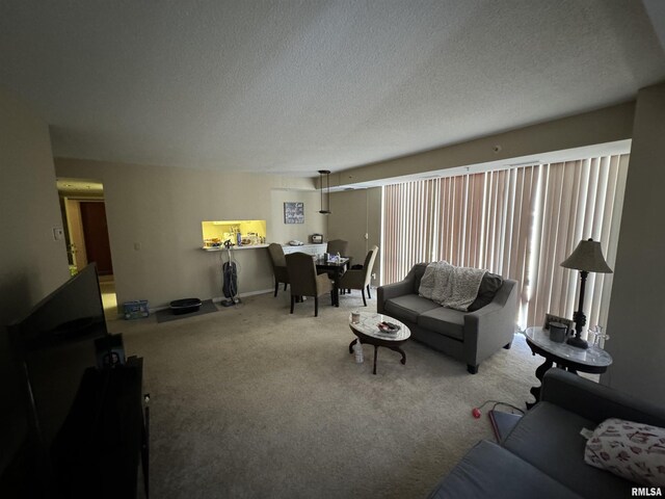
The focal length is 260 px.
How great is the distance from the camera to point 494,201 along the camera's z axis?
11.3ft

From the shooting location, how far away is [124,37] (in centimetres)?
119

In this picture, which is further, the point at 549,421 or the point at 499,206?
the point at 499,206

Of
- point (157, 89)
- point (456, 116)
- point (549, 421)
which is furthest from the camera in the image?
point (456, 116)

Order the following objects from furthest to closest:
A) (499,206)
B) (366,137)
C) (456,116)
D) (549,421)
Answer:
(499,206), (366,137), (456,116), (549,421)

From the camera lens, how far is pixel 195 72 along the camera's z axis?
4.94ft

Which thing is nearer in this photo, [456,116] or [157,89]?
[157,89]

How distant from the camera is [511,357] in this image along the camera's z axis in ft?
9.29

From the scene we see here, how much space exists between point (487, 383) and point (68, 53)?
370cm

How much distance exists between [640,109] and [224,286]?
5288 mm

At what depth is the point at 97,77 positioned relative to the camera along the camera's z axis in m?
1.53

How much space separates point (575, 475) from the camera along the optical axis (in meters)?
1.12

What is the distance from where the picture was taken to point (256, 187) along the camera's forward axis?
5082 mm

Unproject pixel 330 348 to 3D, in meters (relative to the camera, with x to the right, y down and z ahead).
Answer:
(-0.02, 1.16, 3.02)

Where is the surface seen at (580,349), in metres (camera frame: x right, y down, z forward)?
(1.86, 0.75, 1.94)

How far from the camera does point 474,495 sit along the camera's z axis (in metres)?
1.02

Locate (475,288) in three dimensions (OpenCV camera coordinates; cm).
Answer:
(170, 46, 307)

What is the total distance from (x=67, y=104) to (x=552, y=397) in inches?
149

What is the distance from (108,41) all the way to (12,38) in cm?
42

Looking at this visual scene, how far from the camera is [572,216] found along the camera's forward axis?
110 inches

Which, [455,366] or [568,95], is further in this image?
[455,366]

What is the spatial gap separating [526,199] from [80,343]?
4.24 metres

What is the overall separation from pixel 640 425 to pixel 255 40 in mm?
2517
